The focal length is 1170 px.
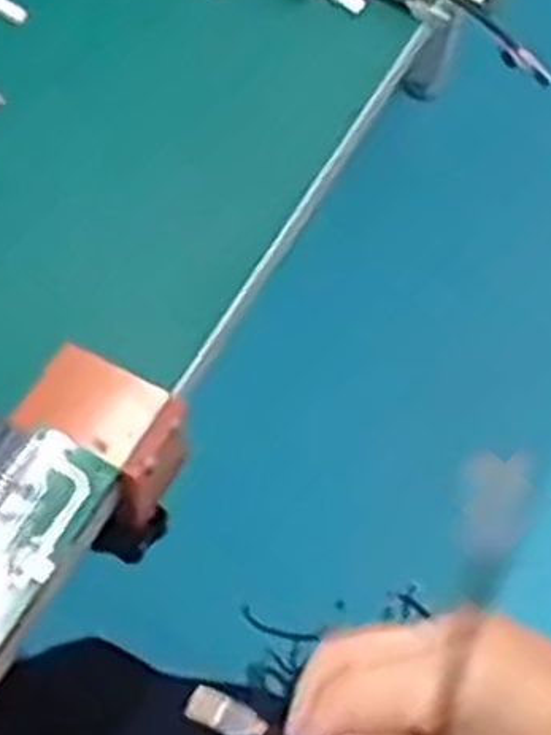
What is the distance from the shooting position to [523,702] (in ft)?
1.12

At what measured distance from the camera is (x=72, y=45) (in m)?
0.63

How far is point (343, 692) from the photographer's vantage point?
0.36m

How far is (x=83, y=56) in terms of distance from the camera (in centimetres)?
62.9

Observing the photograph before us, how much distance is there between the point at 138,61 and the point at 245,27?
0.199 feet

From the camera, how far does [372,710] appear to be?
1.169 feet

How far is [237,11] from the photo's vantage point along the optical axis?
2.040 ft

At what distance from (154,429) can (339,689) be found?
0.14 metres

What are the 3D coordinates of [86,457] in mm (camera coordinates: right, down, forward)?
(-75, 35, 460)

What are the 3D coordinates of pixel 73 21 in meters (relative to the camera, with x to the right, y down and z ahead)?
(-0.110, -0.188, 0.624)

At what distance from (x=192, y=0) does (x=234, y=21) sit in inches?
0.97

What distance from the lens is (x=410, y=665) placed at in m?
0.36

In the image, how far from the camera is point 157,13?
62.2 cm

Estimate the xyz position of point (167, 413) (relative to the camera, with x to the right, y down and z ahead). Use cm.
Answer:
(-4.4, 1.8, 47.3)

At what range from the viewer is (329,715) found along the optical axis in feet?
1.19
